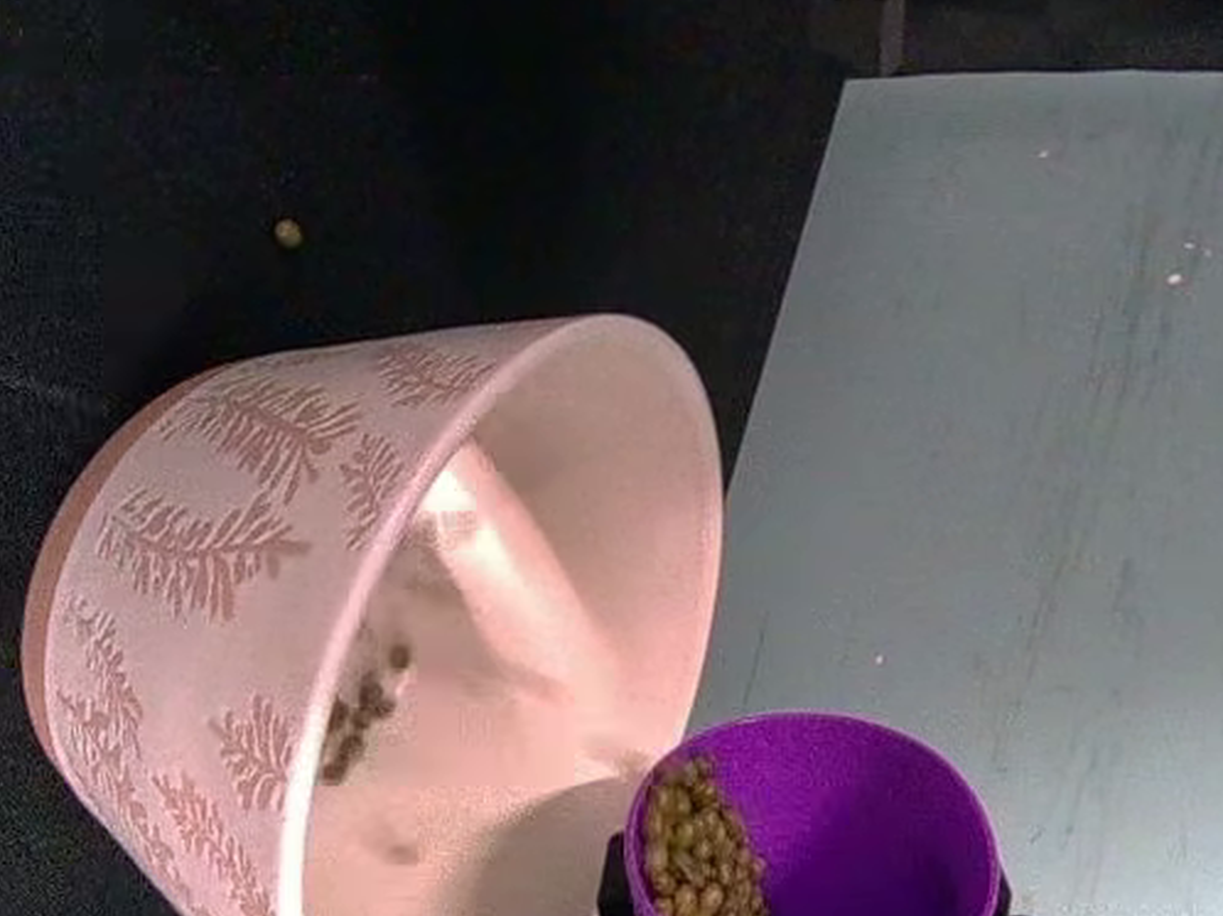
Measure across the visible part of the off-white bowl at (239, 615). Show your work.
Physical span ≈ 12.4 cm
Opposite edges: (153, 885), (689, 362)
Span in pixels = √((689 - 153)² + (885 - 362)²) = 749 px
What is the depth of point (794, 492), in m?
0.76
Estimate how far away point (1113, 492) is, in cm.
68.8
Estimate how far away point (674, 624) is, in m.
0.23
